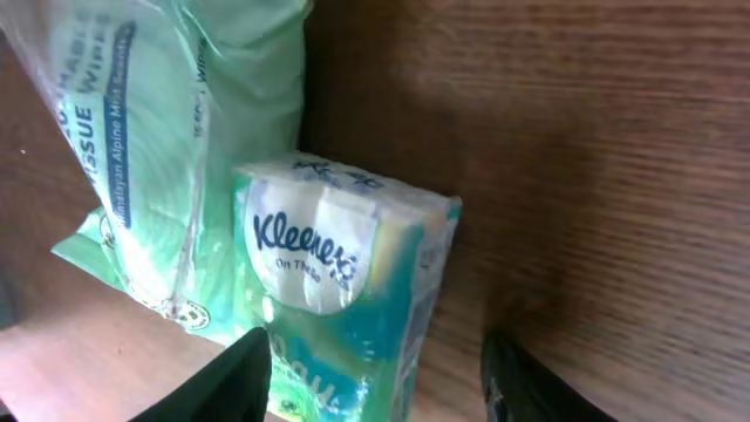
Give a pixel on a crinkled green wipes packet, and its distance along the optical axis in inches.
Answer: (x=177, y=142), 3.5 inches
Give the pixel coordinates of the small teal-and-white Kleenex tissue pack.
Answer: (x=340, y=294)
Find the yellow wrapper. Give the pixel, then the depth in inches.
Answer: not found
